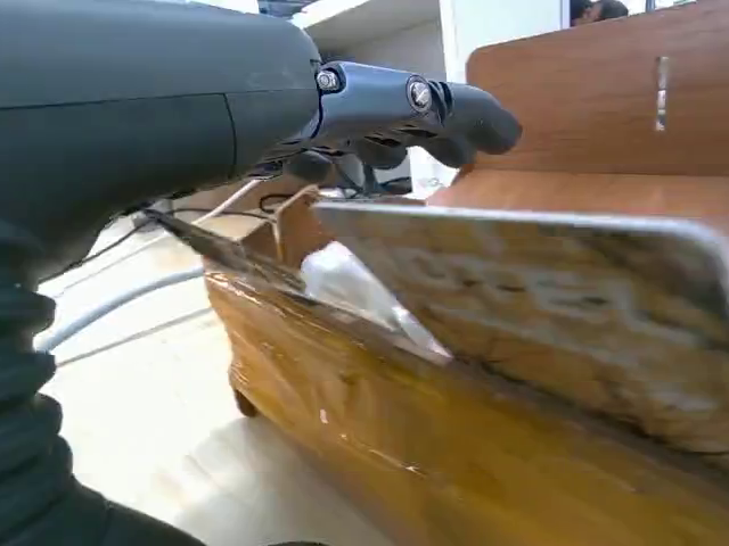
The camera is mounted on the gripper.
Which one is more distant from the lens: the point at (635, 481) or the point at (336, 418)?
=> point at (336, 418)
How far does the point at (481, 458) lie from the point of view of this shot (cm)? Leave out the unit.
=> 9.1
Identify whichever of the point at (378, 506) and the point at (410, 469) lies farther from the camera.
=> point at (378, 506)
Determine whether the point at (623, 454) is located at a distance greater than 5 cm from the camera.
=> yes
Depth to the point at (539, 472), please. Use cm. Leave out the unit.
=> 7.9
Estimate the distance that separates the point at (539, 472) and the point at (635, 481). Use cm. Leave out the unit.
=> 1.7
